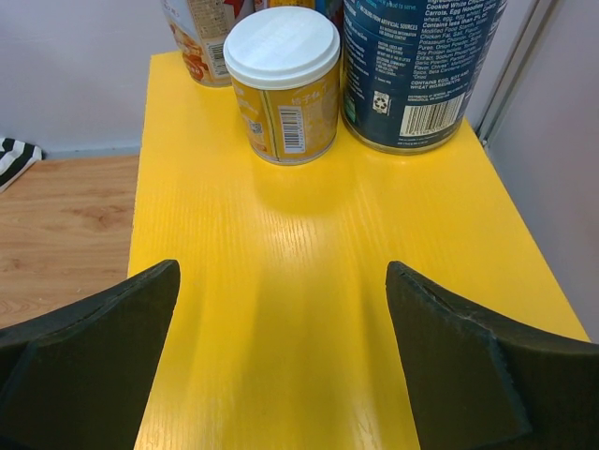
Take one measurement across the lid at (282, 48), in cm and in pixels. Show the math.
Physical span ≈ 6.4 cm
Opposite edges: (224, 48), (339, 48)
Span in the image = 339 - 224 = 115 px
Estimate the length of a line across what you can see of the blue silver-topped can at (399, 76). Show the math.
Physical span ≈ 7.7 cm
Opposite edges: (343, 76), (476, 76)
Span in the image = 476 - 343 = 133 px
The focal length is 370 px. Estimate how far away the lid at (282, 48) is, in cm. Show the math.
Distance from the camera = focal length × physical span / span in the image = 370 × 6.4 / 115 = 20.6 cm
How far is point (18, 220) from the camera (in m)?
0.690
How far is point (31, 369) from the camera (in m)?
0.068
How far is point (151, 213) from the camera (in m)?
0.240
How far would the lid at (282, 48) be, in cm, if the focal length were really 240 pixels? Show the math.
Distance from the camera = focal length × physical span / span in the image = 240 × 6.4 / 115 = 13.4 cm
